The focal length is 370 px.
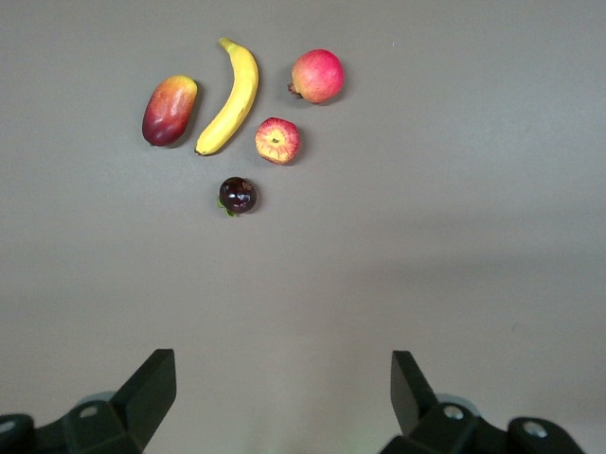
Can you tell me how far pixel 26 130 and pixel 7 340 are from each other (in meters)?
0.396

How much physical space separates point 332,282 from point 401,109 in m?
0.315

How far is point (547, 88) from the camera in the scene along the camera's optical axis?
1.925 ft

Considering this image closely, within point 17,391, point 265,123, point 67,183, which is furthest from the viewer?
point 17,391

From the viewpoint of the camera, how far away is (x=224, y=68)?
609 millimetres

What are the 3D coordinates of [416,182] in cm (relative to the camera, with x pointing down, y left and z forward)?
(-8.3, -18.6, 61.8)

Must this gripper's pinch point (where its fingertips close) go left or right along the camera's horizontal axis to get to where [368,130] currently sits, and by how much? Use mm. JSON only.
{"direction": "right", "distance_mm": 115}

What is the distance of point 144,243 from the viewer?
655mm

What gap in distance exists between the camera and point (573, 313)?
0.636 m

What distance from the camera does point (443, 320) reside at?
0.649 meters

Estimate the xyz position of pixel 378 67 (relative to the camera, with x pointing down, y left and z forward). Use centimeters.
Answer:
(-26.7, -11.8, 59.6)

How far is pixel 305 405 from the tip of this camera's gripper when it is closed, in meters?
0.582

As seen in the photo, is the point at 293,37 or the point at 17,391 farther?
the point at 17,391

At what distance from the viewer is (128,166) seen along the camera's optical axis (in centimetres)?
63.8

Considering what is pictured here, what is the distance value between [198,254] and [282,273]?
154 millimetres

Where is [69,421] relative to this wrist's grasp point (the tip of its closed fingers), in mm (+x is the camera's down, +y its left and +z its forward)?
(-10, 55, -64)

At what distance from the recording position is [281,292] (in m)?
0.656

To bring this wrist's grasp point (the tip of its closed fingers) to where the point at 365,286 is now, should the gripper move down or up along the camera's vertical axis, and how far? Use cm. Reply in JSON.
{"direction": "down", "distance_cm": 3.5}

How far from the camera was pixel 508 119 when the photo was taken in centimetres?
59.6

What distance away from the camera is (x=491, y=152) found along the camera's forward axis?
0.605m

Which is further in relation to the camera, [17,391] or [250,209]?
[17,391]

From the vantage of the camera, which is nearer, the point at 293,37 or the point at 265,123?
the point at 265,123

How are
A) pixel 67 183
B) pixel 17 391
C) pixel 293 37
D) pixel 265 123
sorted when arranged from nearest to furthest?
pixel 265 123
pixel 293 37
pixel 67 183
pixel 17 391

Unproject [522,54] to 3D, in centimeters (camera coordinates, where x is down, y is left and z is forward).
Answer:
(-28.3, -34.6, 58.2)

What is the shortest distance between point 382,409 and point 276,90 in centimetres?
60.0

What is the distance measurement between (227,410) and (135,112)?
1.865 ft

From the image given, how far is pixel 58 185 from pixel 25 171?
0.063 meters
